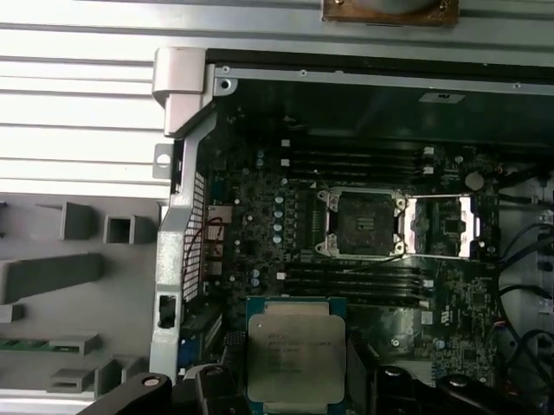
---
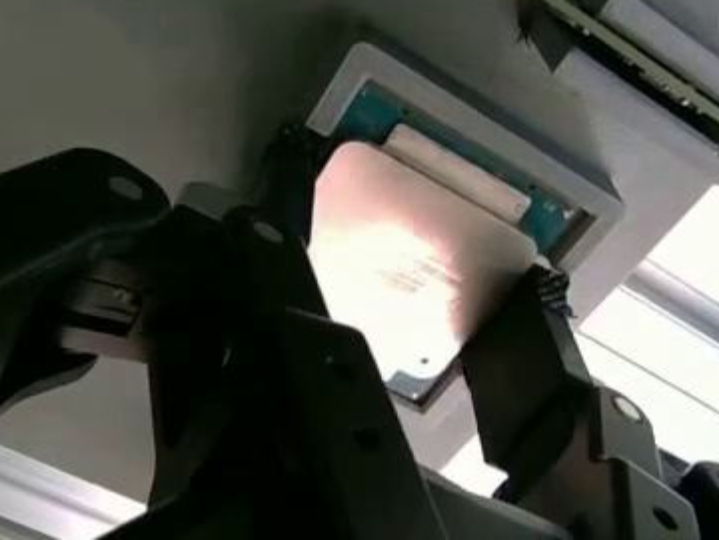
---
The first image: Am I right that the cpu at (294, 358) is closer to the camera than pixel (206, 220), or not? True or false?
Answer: true
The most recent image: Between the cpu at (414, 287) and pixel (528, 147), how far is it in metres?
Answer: 0.032 m
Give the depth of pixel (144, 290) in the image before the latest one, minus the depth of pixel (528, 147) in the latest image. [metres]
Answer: 0.232 m
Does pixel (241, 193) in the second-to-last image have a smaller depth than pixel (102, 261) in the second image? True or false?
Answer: false
